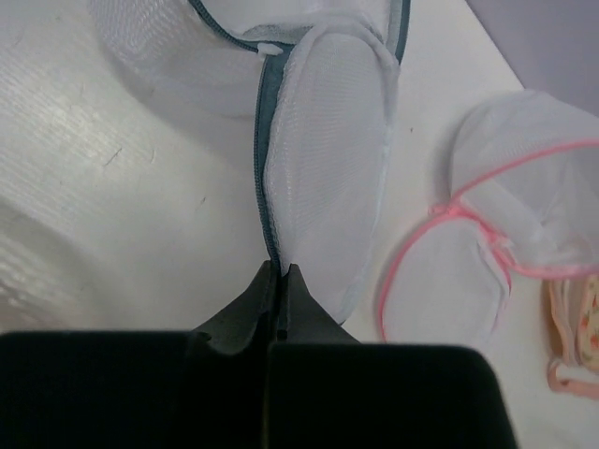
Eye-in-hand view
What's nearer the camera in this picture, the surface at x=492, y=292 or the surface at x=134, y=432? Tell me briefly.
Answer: Closer: the surface at x=134, y=432
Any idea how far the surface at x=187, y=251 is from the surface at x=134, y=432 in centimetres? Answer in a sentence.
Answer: My estimate is 24.6 cm.
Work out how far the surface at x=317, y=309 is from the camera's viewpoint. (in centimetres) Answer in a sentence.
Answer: The depth is 9.5 cm.
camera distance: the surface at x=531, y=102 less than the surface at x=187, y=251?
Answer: No.
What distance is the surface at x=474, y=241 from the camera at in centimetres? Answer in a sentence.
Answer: It's roughly 36.5 cm from the lens.
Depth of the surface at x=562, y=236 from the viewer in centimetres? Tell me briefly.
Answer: Close to 34.9 cm.
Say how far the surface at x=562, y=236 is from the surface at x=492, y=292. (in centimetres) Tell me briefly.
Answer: Roughly 8.6 cm.
